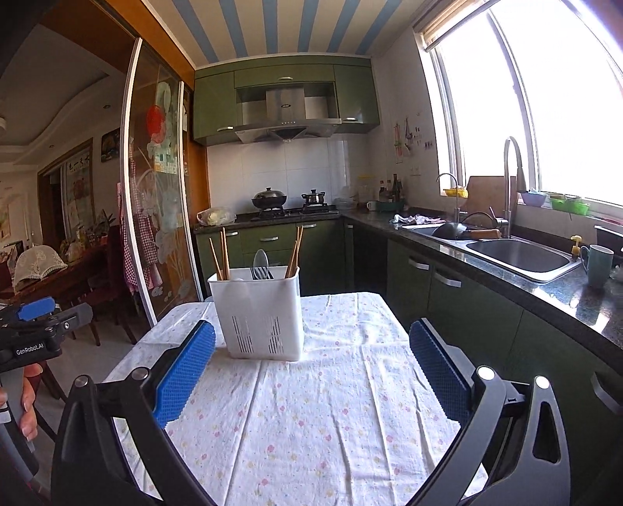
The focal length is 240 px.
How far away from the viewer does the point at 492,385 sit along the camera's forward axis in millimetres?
53

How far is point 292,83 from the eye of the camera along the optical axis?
5.930ft

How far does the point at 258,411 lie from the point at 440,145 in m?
1.730

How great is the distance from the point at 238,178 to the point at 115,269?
59.68 inches

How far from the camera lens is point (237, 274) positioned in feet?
1.338

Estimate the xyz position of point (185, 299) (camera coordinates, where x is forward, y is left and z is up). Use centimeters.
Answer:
(163.4, 94.0, -32.4)

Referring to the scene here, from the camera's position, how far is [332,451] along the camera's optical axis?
0.210 metres

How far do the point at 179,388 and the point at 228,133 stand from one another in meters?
2.242

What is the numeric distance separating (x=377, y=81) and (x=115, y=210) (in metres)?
3.224

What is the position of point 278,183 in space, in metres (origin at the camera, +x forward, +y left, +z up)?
(2.387, 0.313, 0.765)

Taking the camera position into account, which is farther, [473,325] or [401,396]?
[473,325]

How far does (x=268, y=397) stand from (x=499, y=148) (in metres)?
1.527

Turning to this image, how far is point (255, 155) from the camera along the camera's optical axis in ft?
7.513

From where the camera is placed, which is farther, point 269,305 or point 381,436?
point 269,305

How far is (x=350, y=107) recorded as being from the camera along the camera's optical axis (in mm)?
1898

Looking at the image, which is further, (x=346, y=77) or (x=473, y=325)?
(x=346, y=77)

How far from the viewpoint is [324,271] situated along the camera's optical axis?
2103mm

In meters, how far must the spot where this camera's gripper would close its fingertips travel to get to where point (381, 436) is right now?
0.221

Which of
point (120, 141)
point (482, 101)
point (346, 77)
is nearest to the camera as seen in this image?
point (120, 141)

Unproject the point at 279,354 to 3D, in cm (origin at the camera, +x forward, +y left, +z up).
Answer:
(38.2, 5.1, -16.5)

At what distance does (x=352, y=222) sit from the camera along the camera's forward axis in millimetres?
1695

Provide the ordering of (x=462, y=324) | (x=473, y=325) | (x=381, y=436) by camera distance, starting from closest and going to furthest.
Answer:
(x=381, y=436) < (x=473, y=325) < (x=462, y=324)

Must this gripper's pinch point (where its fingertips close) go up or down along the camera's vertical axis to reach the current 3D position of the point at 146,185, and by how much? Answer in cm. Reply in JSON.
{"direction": "up", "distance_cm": 47.0}

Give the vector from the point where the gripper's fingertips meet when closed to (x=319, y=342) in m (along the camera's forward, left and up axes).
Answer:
(0.307, -0.018, -0.126)

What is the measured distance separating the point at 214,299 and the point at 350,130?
7.841 feet

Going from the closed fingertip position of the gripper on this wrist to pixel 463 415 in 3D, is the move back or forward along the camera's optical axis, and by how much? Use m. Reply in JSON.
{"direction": "back", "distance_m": 0.075}

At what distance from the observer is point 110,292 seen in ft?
4.756
